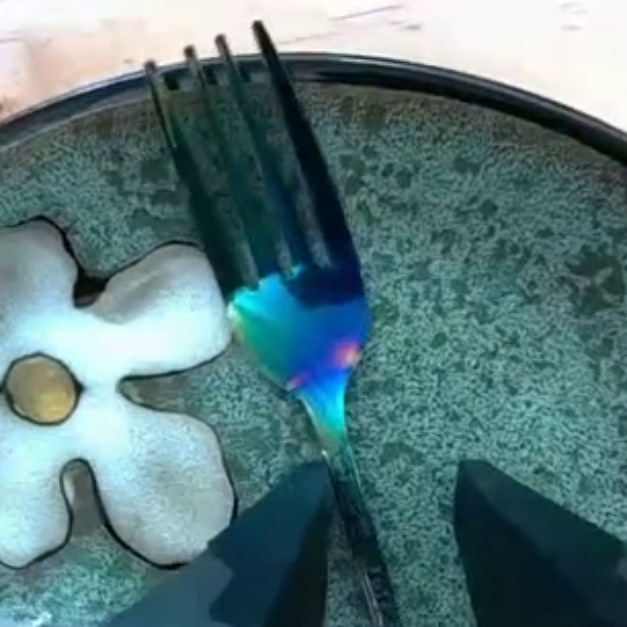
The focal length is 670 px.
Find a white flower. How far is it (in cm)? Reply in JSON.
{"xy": [52, 390], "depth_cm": 11.2}
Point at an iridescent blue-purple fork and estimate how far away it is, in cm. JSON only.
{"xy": [287, 308], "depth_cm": 10.5}
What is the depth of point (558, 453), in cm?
10.5
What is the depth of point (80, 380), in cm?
11.2
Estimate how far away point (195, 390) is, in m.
0.111
